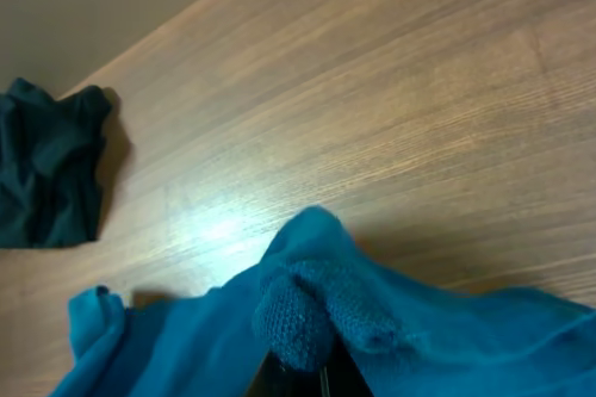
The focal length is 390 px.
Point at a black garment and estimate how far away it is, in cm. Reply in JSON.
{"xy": [26, 141], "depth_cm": 55.6}
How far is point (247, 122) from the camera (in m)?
0.51
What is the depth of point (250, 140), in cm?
50.0
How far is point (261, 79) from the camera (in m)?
0.51
